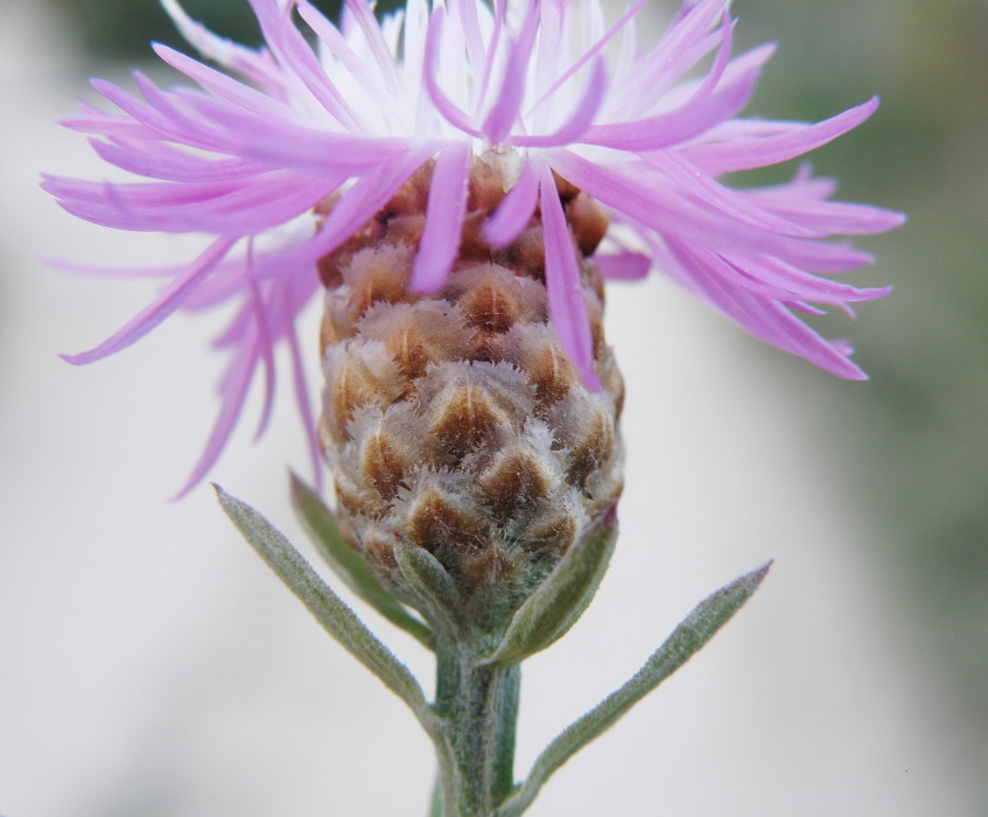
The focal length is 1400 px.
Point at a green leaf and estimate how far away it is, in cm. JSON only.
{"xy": [326, 606], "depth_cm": 5.2}
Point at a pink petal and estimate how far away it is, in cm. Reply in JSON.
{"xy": [566, 284], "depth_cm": 4.9}
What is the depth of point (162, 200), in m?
0.051
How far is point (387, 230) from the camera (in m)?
0.053
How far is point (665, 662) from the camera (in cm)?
5.2
